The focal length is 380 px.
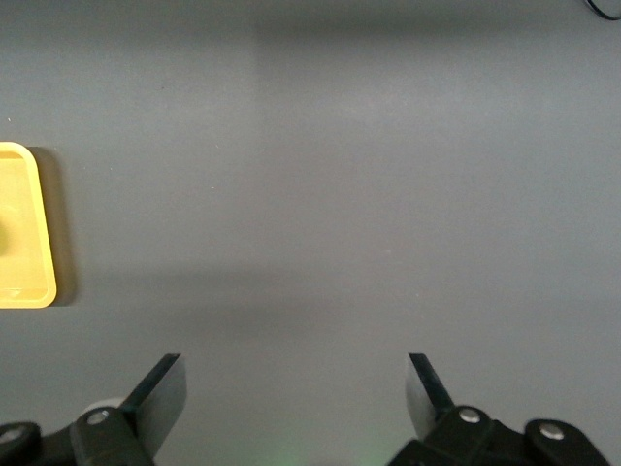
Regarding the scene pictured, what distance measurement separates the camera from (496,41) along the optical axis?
52.0 centimetres

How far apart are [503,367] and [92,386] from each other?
2.315 ft

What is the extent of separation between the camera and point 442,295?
23.38 inches

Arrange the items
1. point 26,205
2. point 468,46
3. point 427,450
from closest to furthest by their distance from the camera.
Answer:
point 427,450 → point 468,46 → point 26,205

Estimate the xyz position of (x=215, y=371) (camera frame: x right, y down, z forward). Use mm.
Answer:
(-166, 234, 640)

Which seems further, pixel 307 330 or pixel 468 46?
pixel 307 330

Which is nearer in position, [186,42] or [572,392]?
[186,42]

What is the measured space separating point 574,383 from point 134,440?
2.397 feet

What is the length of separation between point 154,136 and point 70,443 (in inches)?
21.34

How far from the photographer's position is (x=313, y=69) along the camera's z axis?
54.0 cm

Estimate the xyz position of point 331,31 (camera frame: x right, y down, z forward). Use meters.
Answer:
(0.026, -0.288, 0.529)

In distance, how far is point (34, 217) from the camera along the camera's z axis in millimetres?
606

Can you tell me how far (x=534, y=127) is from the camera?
53.9cm

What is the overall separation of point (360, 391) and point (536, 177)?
1.438ft

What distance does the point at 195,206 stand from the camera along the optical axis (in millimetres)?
587

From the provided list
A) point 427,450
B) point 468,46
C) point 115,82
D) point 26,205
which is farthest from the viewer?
point 26,205

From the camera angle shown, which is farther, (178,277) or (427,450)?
(178,277)

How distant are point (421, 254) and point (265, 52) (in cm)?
38.0

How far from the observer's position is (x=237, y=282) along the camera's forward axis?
60.8 centimetres

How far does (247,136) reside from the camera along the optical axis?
563 mm

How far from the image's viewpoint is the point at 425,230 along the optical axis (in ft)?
1.889

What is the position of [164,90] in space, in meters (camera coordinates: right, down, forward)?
(-0.221, -0.214, 0.556)

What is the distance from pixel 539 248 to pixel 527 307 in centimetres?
9.7
